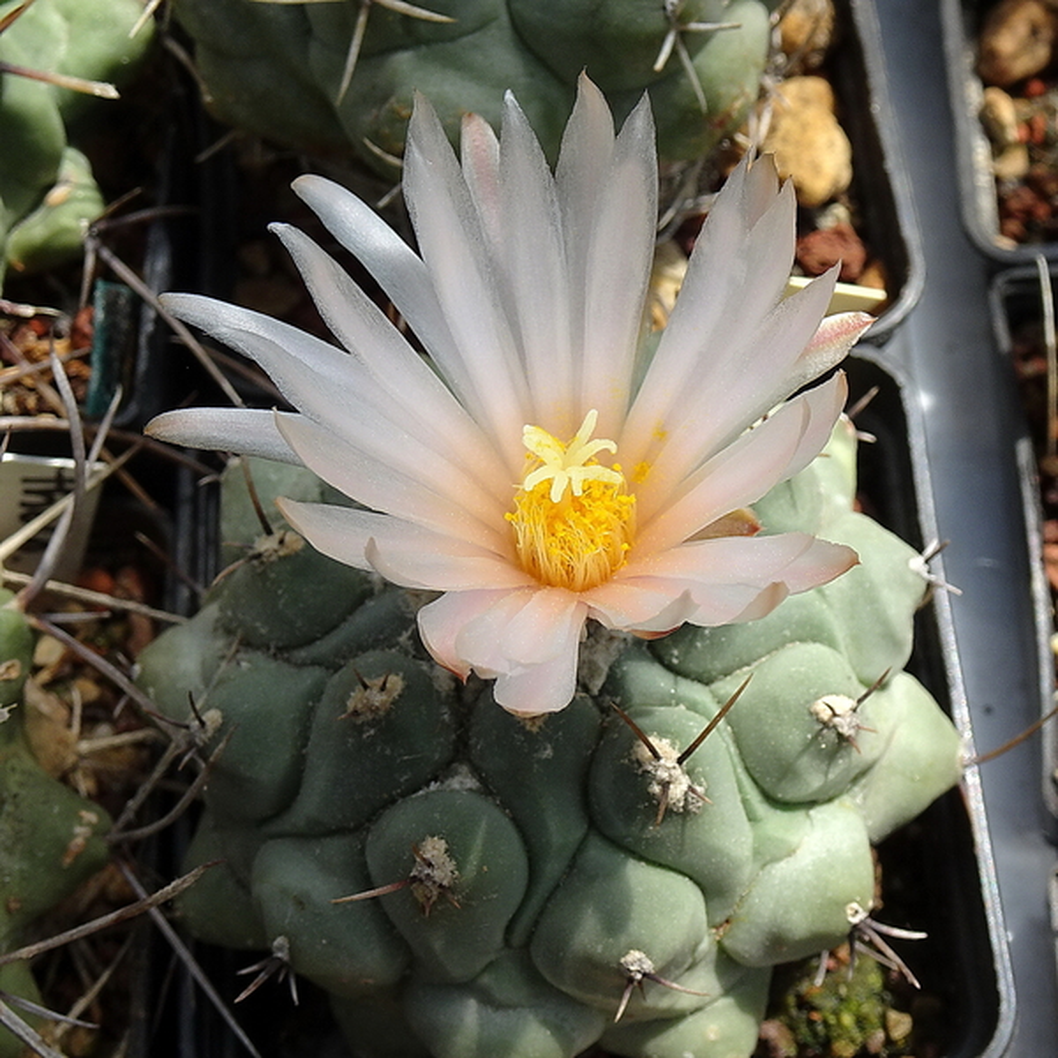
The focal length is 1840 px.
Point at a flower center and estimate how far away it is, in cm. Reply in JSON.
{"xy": [572, 510], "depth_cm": 12.8}
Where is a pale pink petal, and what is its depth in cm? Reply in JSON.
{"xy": [464, 281], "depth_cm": 12.6}
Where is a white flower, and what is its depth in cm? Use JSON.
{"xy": [547, 395], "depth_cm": 13.2}
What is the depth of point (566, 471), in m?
0.13
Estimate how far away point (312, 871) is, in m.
0.13
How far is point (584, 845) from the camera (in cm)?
13.1
